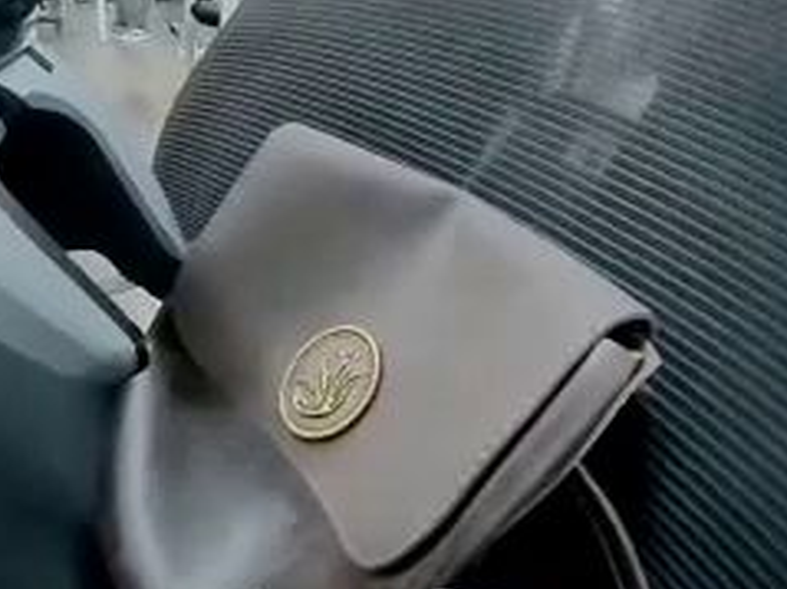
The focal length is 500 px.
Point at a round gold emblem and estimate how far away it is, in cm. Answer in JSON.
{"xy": [330, 386], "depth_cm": 14.7}
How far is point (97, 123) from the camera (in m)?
0.167
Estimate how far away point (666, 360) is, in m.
0.125
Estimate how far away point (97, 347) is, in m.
0.146
